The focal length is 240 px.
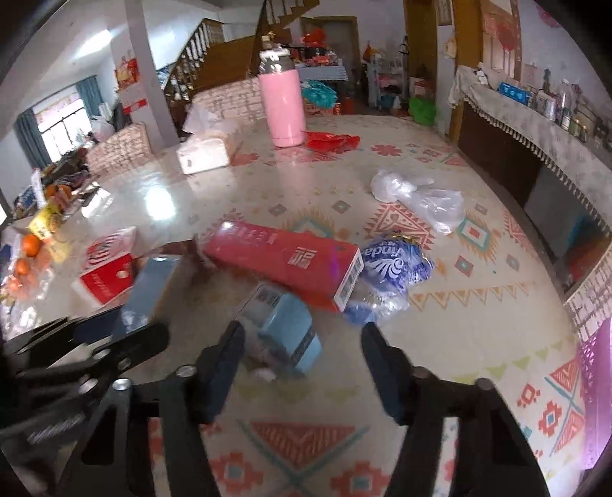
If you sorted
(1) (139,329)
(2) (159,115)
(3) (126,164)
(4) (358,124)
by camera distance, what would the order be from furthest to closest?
(2) (159,115), (3) (126,164), (4) (358,124), (1) (139,329)

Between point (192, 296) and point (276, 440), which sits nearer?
point (276, 440)

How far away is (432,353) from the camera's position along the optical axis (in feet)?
0.461

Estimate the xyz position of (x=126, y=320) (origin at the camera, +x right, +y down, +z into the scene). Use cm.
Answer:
(-12.5, 4.1, 13.0)

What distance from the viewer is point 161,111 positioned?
6.591ft

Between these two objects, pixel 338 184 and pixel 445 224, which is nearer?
pixel 445 224

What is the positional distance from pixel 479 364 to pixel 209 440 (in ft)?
0.660

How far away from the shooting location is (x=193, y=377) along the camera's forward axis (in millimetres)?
70

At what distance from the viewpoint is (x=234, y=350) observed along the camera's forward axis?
0.304 feet

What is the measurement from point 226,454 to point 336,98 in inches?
104.23

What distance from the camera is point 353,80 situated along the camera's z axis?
3272 millimetres

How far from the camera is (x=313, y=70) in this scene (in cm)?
201.1

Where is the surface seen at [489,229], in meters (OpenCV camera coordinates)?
(0.220, -0.041, 0.209)

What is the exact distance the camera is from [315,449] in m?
0.112

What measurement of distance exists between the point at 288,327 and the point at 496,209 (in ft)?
1.021

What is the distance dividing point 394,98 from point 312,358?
156.37 inches

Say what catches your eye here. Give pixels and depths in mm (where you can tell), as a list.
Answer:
- clear plastic bag (420, 199)
- crumpled blue-and-white wrapper (394, 267): 154 mm
- small carton (283, 328): 112 mm

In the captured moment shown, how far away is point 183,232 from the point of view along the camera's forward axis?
26.6 cm
